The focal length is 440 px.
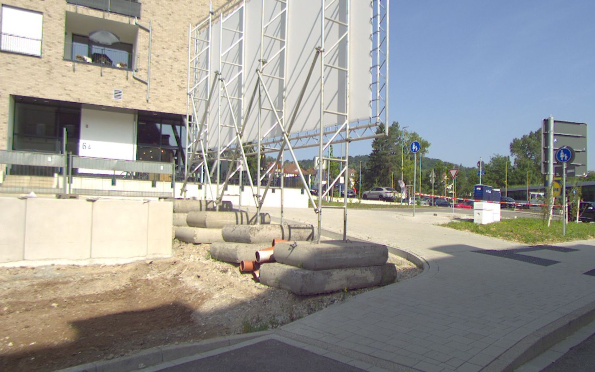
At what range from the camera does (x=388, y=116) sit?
6.42 metres

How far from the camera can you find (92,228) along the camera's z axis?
298 inches

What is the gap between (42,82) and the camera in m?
24.1

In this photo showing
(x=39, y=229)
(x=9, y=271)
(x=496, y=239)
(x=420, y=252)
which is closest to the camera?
(x=9, y=271)

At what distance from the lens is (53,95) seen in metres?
24.3

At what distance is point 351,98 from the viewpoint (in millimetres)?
7060

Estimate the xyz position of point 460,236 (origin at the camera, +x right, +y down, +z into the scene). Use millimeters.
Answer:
(4181, 1238, 11315)

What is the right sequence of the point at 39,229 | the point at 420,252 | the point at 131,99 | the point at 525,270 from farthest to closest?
the point at 131,99, the point at 420,252, the point at 525,270, the point at 39,229

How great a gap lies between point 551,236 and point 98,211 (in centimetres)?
1170

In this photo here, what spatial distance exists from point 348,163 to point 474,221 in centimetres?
994

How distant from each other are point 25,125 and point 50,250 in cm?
3099

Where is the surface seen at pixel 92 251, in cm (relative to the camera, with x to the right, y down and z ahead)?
(-353, 109, 757)

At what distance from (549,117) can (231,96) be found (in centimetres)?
2121

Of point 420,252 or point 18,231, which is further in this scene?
point 420,252

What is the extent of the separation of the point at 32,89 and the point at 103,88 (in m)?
3.59

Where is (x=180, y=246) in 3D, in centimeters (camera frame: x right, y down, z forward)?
(-231, 114, 872)

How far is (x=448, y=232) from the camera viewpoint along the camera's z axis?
11.9 metres

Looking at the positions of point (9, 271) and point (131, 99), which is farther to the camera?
point (131, 99)

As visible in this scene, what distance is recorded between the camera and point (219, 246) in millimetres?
7564

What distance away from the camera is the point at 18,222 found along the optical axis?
6870 millimetres

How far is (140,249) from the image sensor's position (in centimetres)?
813

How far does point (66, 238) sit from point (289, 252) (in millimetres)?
3830
